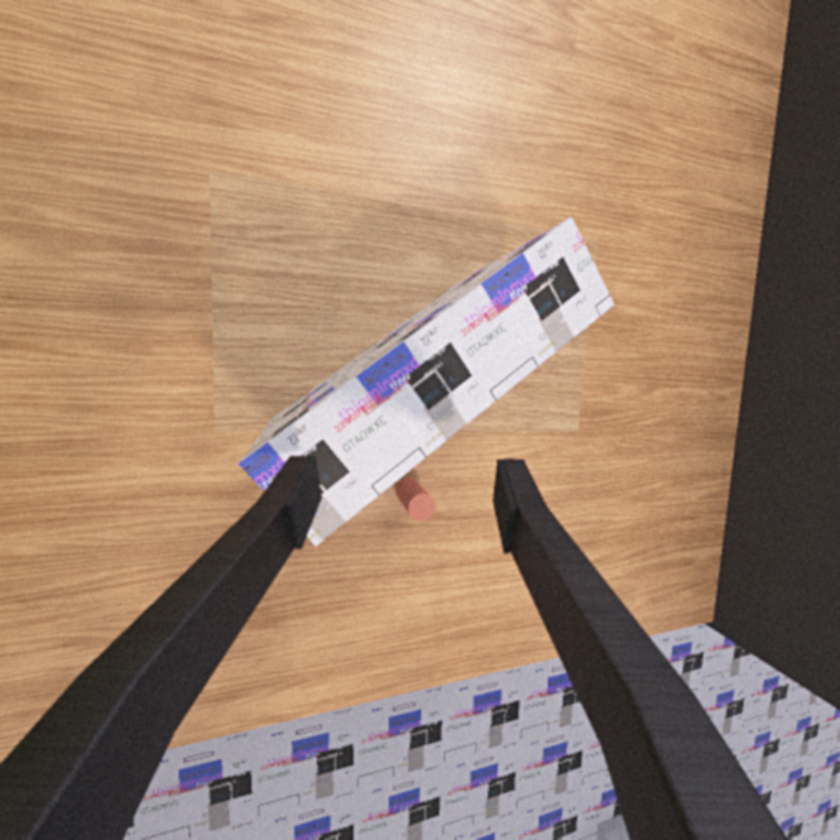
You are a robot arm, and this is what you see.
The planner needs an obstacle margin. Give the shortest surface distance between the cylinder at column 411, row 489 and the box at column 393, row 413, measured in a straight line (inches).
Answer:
2.8
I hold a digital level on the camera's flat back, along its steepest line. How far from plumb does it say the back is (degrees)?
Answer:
72
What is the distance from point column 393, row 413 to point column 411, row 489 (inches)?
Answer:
7.0
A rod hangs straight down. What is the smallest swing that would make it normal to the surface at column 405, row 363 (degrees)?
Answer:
0
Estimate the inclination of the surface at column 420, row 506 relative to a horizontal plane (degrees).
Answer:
1
